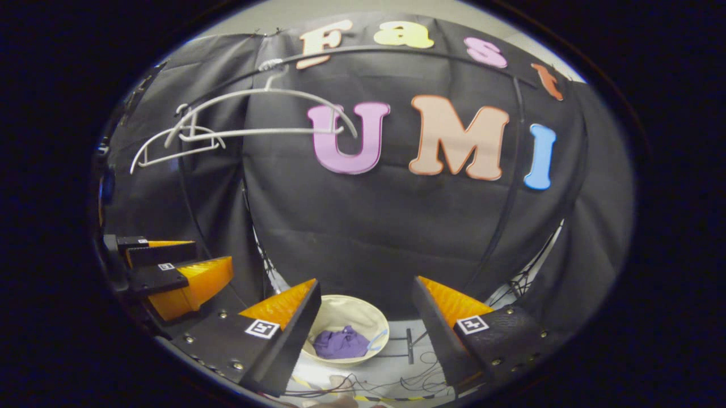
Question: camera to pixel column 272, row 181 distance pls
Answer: 69.8 centimetres

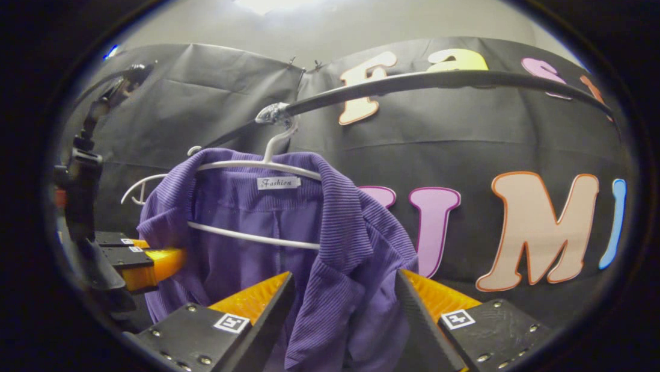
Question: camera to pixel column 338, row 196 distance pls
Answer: 20.2 centimetres

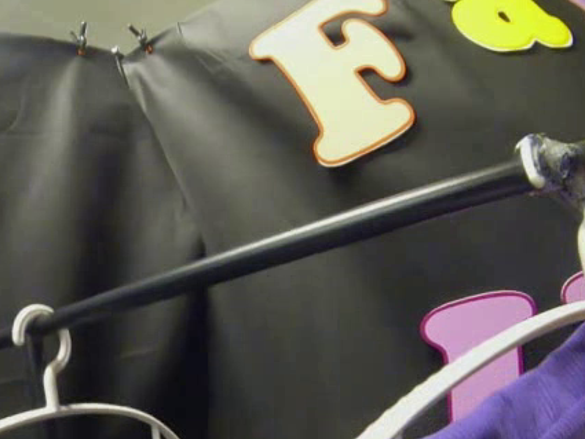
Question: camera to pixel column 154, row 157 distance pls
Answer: 72.8 centimetres

